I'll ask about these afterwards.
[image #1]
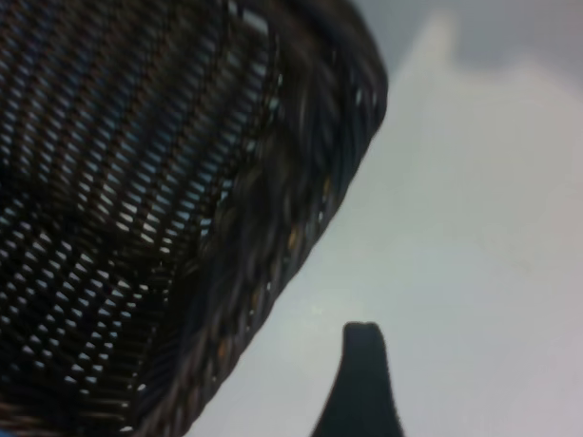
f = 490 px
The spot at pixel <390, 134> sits 10.7 inches from the camera.
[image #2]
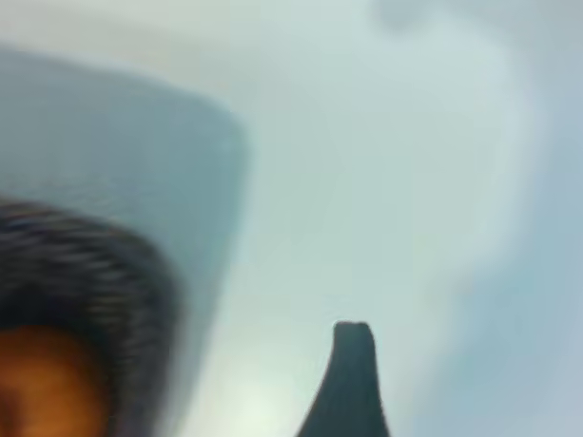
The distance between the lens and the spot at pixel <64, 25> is 10.5 inches.
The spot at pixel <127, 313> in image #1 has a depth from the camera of 11.8 inches.
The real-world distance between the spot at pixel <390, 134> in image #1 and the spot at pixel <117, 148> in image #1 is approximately 6.2 inches.
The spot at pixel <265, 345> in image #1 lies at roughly 11.9 inches from the camera.
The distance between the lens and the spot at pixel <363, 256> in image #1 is 11.2 inches.
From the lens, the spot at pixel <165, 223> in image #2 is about 10.7 inches away.
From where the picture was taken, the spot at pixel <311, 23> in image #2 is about 10.3 inches away.
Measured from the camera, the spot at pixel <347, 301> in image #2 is 10.8 inches away.
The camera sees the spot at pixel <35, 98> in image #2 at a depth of 10.6 inches.
